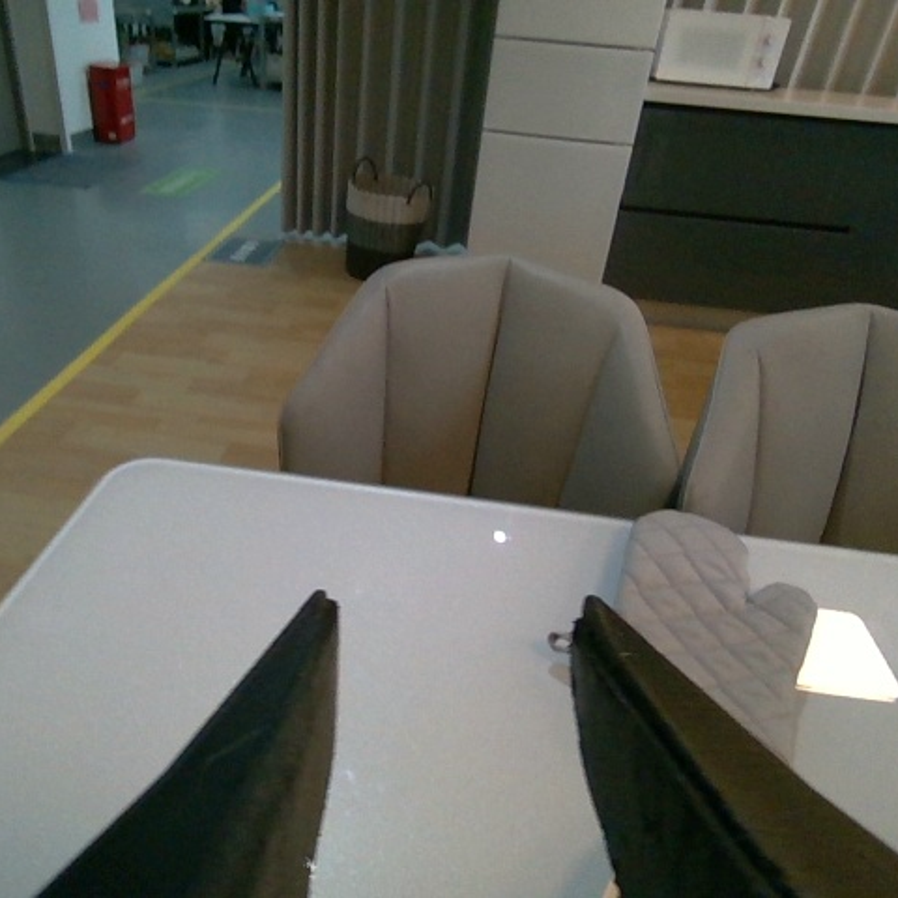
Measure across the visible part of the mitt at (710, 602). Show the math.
Real size ≈ 18.6 cm
Endpoints: (631, 532), (795, 677)
Size in pixels = √((795 - 631)² + (677 - 532)²) = 219 px
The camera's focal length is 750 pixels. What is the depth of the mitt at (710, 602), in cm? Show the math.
Depth = focal length · real size / size in pixels = 750 · 18.6 / 219 = 63.7 cm
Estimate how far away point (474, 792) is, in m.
0.478
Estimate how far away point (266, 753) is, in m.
0.068
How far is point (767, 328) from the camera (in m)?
0.814
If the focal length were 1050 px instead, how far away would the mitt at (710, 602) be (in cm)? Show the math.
Depth = focal length · real size / size in pixels = 1050 · 18.6 / 219 = 89.2 cm
